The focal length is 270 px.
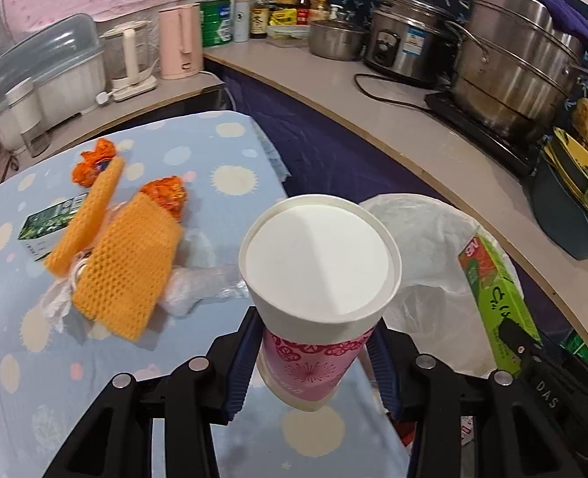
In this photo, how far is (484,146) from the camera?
44.0 centimetres

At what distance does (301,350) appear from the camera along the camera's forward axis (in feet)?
0.285

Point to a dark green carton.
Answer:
[42, 227]

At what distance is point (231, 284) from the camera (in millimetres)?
273

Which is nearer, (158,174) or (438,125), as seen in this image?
(158,174)

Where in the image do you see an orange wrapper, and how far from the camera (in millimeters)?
[168, 194], 290 millimeters

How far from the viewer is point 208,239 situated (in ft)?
0.998

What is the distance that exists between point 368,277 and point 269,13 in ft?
3.648

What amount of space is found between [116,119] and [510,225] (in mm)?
854

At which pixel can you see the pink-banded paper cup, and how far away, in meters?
[319,280], 0.081 meters

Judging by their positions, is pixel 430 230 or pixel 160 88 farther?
pixel 160 88

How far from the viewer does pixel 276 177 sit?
0.387 metres

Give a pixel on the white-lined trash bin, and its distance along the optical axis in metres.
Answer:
(432, 245), 0.386 metres

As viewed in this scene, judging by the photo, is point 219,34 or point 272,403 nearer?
point 272,403

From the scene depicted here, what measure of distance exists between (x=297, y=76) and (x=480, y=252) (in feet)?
1.823

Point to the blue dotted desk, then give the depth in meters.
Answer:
(230, 147), 0.412 meters

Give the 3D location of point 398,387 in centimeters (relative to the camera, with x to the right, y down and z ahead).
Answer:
(2.9, 4.3, 6.6)

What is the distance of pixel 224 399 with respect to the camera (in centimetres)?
6.5

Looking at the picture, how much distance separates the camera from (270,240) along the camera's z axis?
3.52 inches

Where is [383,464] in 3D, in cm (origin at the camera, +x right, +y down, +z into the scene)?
(7.8, 20.6, 17.5)

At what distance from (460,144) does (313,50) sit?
55.0 cm

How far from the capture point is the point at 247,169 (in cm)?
38.6
